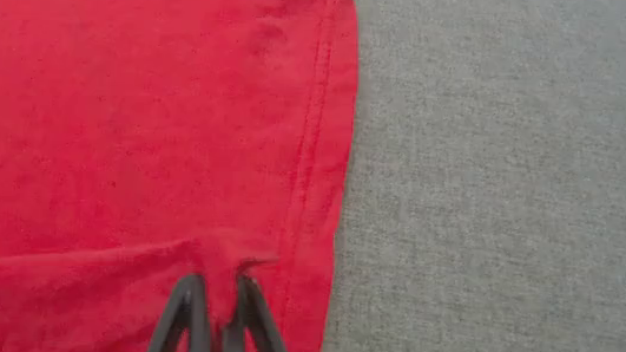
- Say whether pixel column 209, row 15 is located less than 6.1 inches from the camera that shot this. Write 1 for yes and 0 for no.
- 0
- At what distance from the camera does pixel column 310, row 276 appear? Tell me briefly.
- 7.0 inches.
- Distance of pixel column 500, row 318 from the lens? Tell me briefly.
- About 7.5 inches from the camera.
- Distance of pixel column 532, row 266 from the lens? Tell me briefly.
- It's roughly 8.2 inches from the lens.
